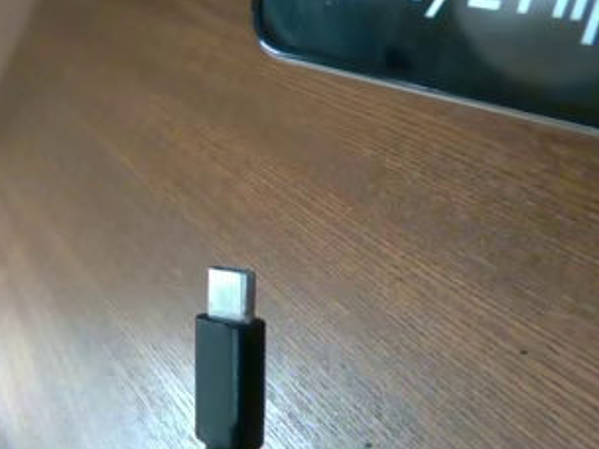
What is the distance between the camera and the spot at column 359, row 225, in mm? 261 millimeters or so.
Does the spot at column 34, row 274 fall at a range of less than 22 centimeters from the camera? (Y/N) N.
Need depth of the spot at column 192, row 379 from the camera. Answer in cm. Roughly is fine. It's 30 centimeters away.
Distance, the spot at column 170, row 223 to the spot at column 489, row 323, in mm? Somewhere around 200 millimeters.
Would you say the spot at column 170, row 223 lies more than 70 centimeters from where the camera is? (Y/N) N.
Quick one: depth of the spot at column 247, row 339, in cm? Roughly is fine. Somewhere near 9 centimeters.
